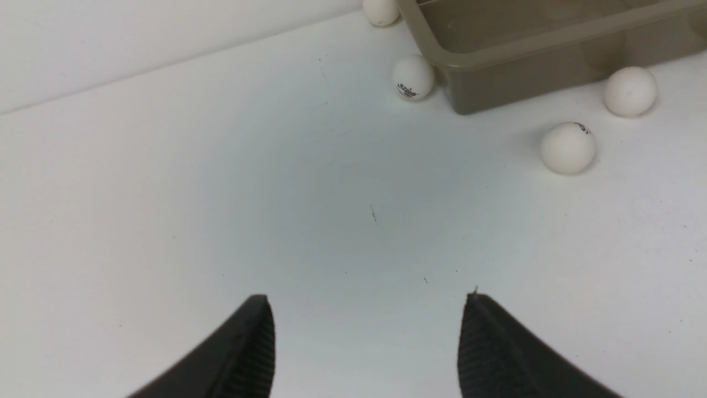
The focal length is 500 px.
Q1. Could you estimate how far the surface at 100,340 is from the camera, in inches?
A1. Depth: 14.7 in.

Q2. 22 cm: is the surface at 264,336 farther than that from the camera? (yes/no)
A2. no

